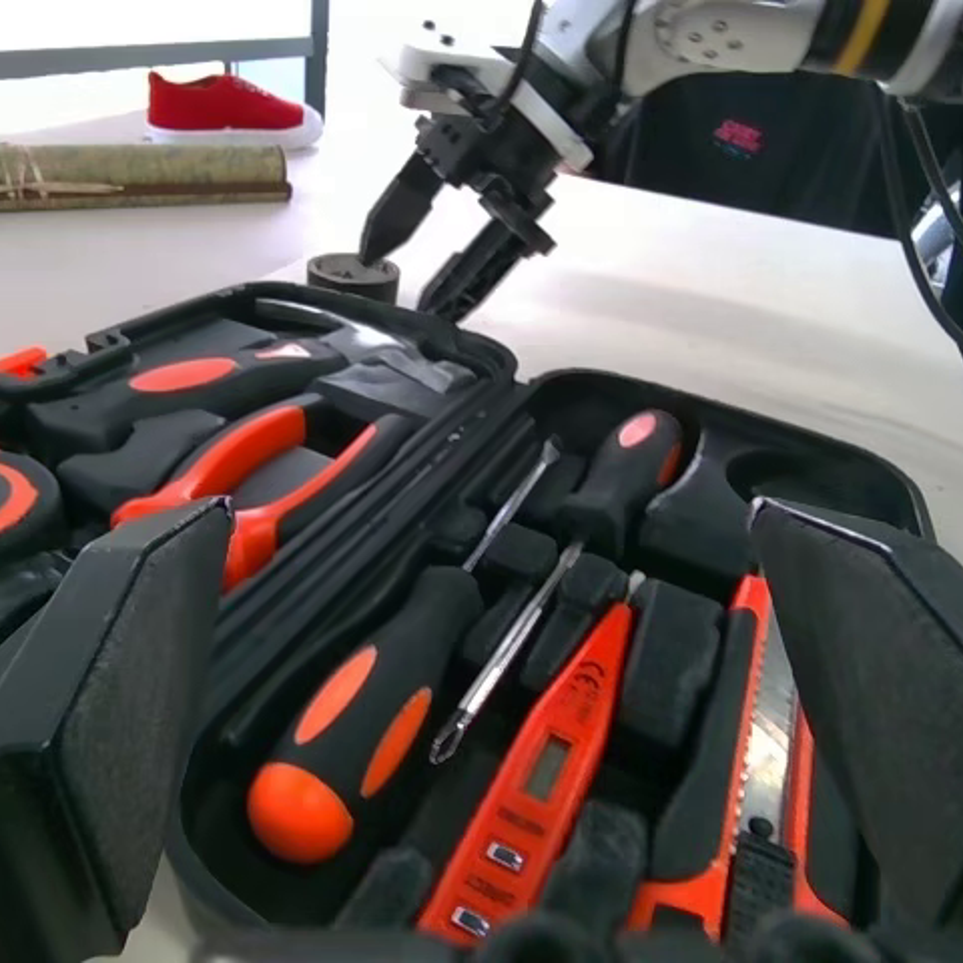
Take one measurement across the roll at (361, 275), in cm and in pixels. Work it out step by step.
True size ≈ 5.2 cm
Opposite edges: (307, 262), (398, 284)
Size in pixels = √((398 − 307)² + (284 − 262)²) = 94 px
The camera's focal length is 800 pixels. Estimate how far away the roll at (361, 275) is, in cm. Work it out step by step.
Depth = focal length × true size ÷ size in pixels = 800 × 5.2 ÷ 94 = 44.3 cm
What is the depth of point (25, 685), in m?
0.06
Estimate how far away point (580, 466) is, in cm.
27.9
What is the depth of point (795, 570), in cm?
9.1
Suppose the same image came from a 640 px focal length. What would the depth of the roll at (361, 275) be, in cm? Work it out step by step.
Depth = focal length × true size ÷ size in pixels = 640 × 5.2 ÷ 94 = 35.4 cm
